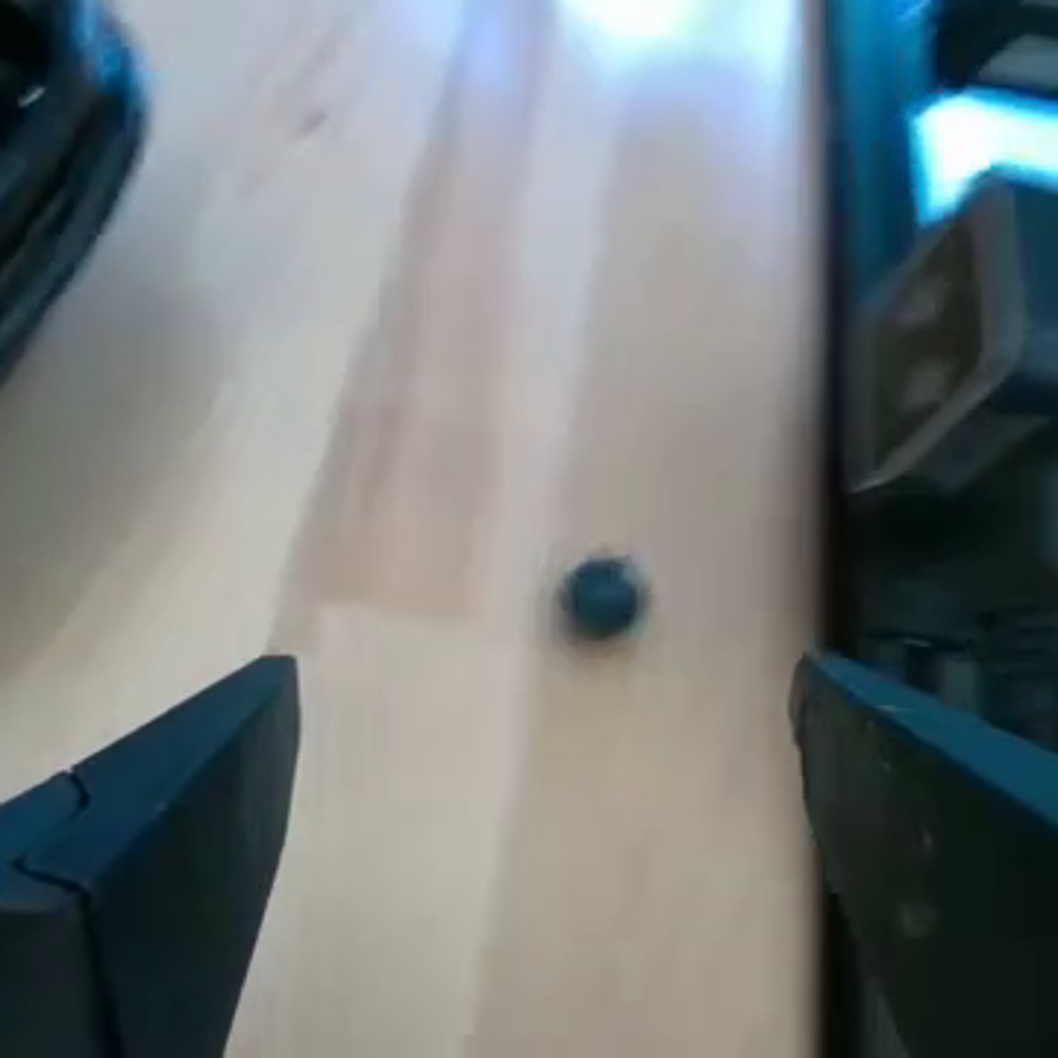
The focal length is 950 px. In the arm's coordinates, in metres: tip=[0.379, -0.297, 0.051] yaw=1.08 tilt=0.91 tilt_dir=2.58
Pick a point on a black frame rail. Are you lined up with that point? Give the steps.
Black frame rail: pixel (1015, 442)
Going straight down, the gripper lands at: (467, 834)
Error right in the picture ~ 0.080 m
Error up in the picture ~ 0.050 m
Picture right, in the arm's axes = (cos(yaw), sin(yaw)) = (cos(1.08), sin(1.08)) = (0.471, 0.882)
Picture up, in the arm's axes = (-sin(yaw), cos(yaw)) = (-0.882, 0.471)
Move = error right * picture right + error up * picture up = 0.080 * (0.471, 0.882) + 0.050 * (-0.882, 0.471) = (-0.006, 0.094) m
Goal = tip + move = (0.379, -0.297) + (-0.006, 0.094) = (0.373, -0.203) m
Distance to move = sqrt((-0.006)**2 + 0.094**2) = 0.094 m
Lined up (within 0.02 m)? 0.094 >= 0.02, so no
